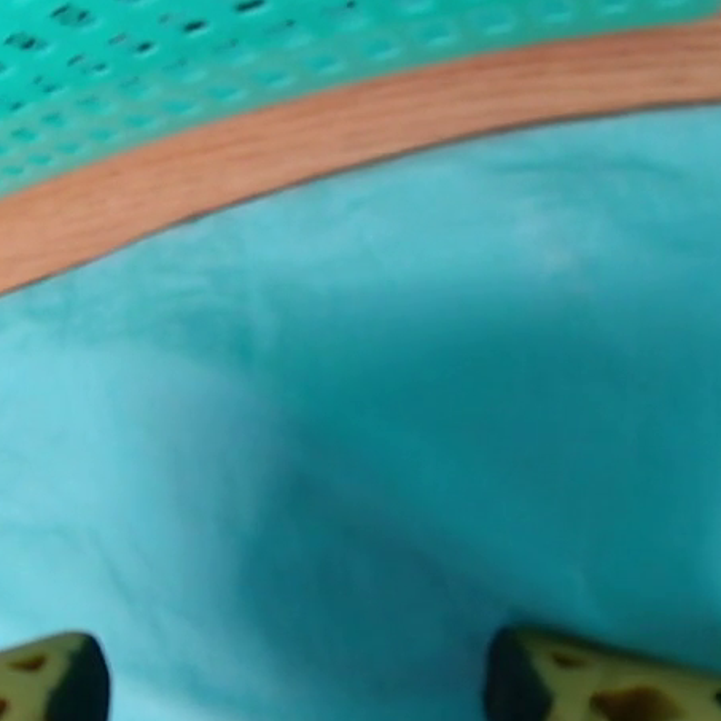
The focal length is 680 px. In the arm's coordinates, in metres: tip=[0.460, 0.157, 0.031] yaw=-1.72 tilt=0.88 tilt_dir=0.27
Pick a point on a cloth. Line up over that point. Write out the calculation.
Cloth: at (576, 376)
Spot straight below the gripper: (348, 654)
Offset right in the image ≈ 0.038 m
Offset up in the image ≈ 0.041 m
Image right, in the arm's axes = (cos(yaw), sin(yaw)) = (cos(-1.72), sin(-1.72)) = (-0.149, -0.989)
Image up, in the arm's axes = (-sin(yaw), cos(yaw)) = (0.989, -0.149)
Move = offset right · image right + offset up · image up = 0.038 · (-0.149, -0.989) + 0.041 · (0.989, -0.149) = (0.035, -0.044) m
Target = tip + move = (0.460, 0.157) + (0.035, -0.044) = (0.495, 0.113) m
Length of the move = √(0.035² + (-0.044)²) = 0.056 m
Already lined up (within 0.02 m)? 0.056 ≥ 0.02, so no
